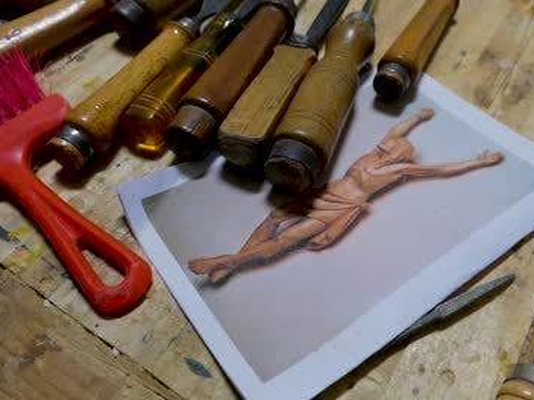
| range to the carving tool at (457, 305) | 43.4cm |
